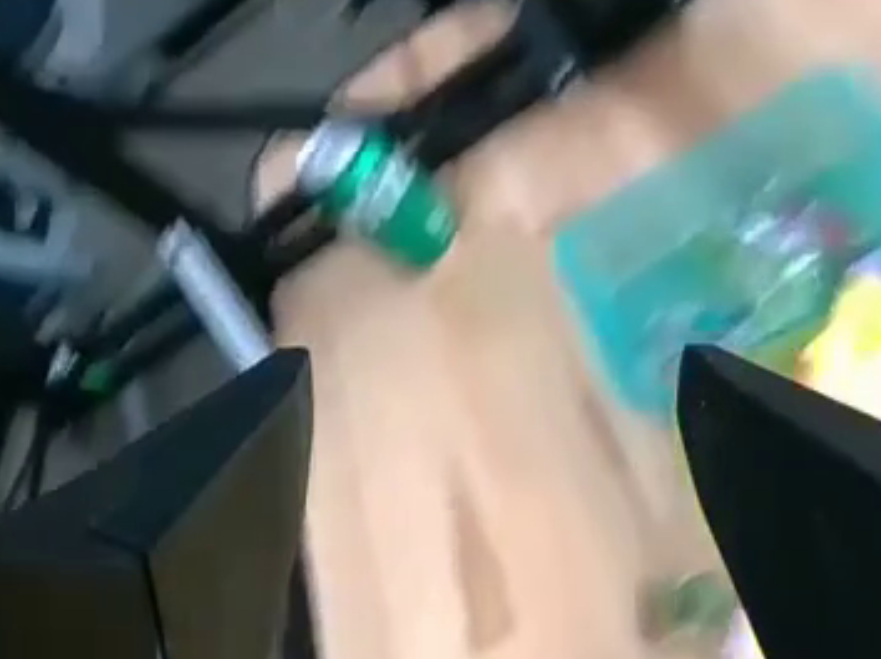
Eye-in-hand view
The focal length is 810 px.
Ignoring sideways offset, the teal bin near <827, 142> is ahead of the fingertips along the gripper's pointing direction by 338 millimetres.
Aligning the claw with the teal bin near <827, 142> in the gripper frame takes 207 millimetres right and 49 millimetres down.
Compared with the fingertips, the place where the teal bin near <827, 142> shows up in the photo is higher.
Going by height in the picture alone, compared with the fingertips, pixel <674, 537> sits lower.
